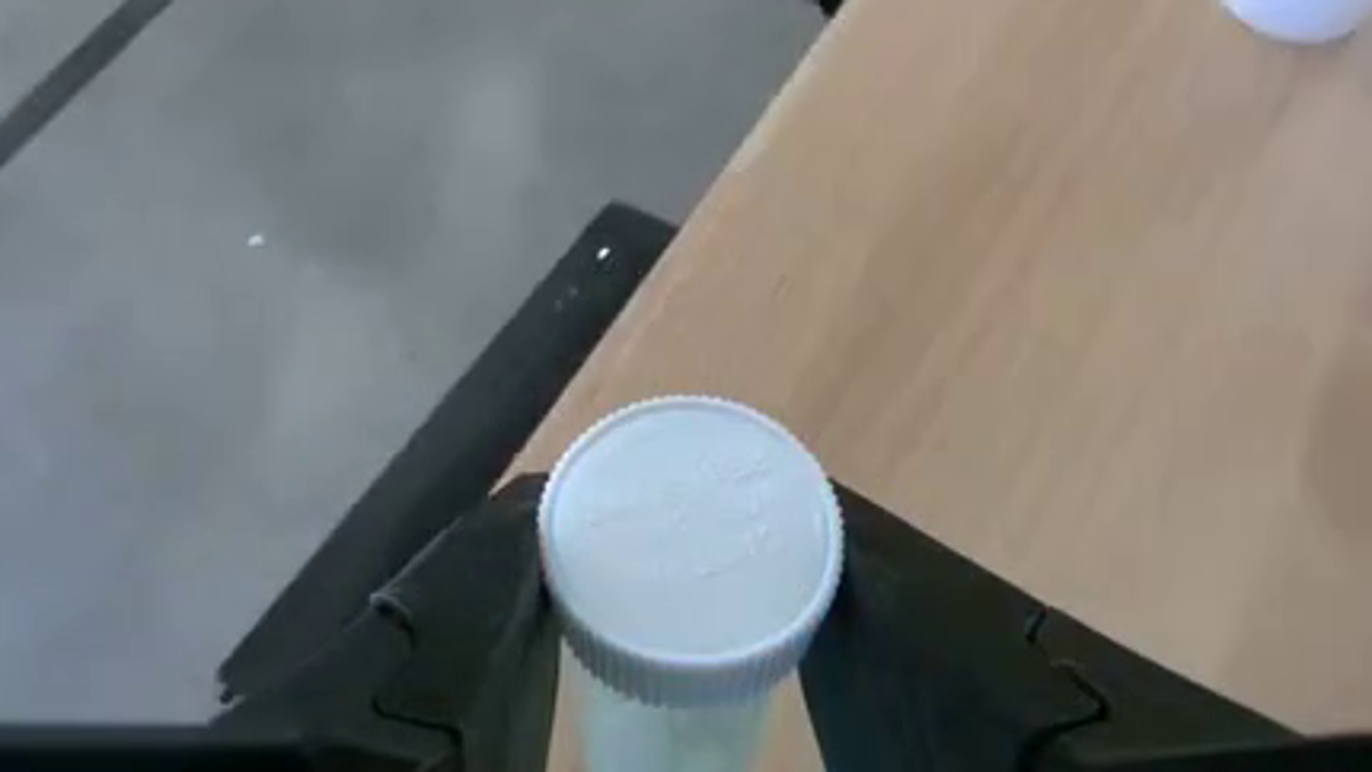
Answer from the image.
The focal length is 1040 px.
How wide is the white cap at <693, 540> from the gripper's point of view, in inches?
1.0 inches
